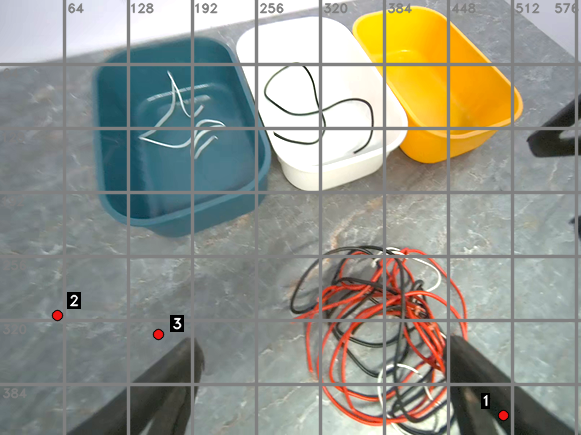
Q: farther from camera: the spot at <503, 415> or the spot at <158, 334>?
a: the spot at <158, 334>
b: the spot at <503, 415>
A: a
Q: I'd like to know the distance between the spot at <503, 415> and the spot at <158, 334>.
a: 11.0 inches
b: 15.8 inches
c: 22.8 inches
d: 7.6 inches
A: a
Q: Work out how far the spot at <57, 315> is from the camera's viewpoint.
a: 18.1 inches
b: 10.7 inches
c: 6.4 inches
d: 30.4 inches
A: b
